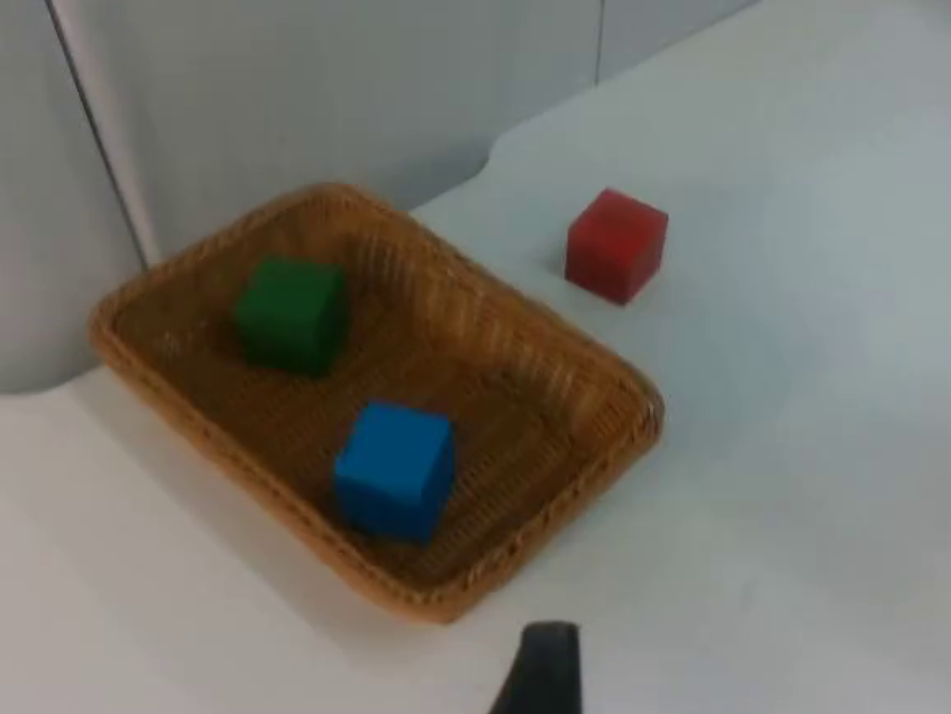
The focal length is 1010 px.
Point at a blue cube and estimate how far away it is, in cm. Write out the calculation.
Location: (397, 459)
Edges: (380, 536), (408, 409)
Size in pixels = √((408 − 380)² + (536 − 409)²) = 130 px
Real size ≈ 7.0 cm
Depth = focal length × real size / size in pixels = 1010 × 7.0 / 130 = 54.4 cm
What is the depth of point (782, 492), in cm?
58.9
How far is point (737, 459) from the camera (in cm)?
60.4
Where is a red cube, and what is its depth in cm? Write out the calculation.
Location: (616, 239)
Edges: (592, 291), (637, 201)
Size in pixels = √((637 − 592)² + (291 − 201)²) = 101 px
Real size ≈ 6.6 cm
Depth = focal length × real size / size in pixels = 1010 × 6.6 / 101 = 66.0 cm
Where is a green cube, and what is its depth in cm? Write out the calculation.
Location: (290, 313)
Edges: (237, 305), (346, 325)
Size in pixels = √((346 − 237)² + (325 − 305)²) = 111 px
Real size ≈ 6.7 cm
Depth = focal length × real size / size in pixels = 1010 × 6.7 / 111 = 61.0 cm
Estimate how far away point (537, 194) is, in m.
0.756
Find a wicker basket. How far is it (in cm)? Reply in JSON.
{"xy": [550, 412], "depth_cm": 59.6}
